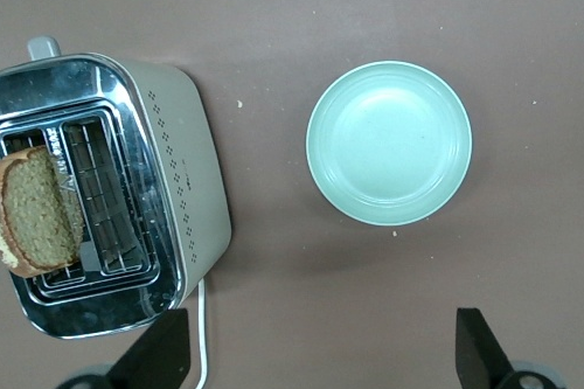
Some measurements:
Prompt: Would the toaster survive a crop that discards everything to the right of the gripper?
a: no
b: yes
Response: b

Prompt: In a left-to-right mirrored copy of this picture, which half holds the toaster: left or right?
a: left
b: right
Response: b

